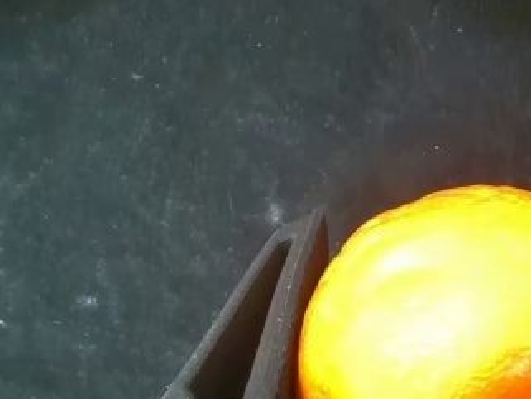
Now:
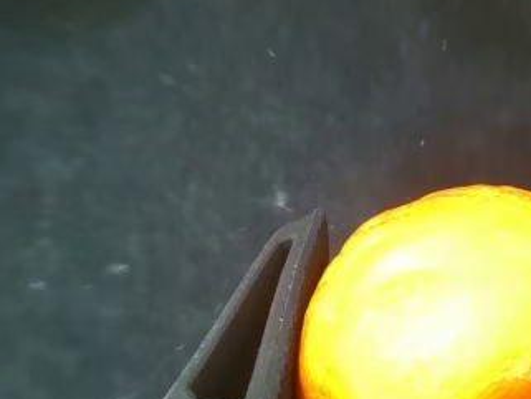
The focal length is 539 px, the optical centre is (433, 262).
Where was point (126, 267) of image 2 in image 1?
[100, 298]
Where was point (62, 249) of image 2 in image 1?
[23, 278]
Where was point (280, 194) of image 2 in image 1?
[274, 207]
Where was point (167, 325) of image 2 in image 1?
[151, 361]
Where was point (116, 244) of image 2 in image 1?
[87, 271]
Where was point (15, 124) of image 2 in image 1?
out of view
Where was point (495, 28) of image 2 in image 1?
[516, 7]
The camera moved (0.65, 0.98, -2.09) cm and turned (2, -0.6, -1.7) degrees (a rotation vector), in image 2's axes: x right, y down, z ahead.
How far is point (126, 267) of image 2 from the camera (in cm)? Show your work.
Same point in image 1: (100, 298)
Lens distortion: small
Without the rotation = (100, 298) rotated by (-2, 0.6, 1.7) degrees = (106, 307)
Parallax in y = 307 - 267 = 40 px
Pixels from centre = 307 - 262 = 45 px
Depth = (focal length · move down - pixels from centre · move ahead) / parallax = (539 · 0.98 - 45 · (-2.09)) / 40 = (528.22 - (-94.05)) / 40 = 622.27 / 40 = 15.6 cm
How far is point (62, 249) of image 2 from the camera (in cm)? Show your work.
Same point in image 1: (23, 278)
Lens distortion: too large to triangulate
Estimated depth ≈ 16.0 cm
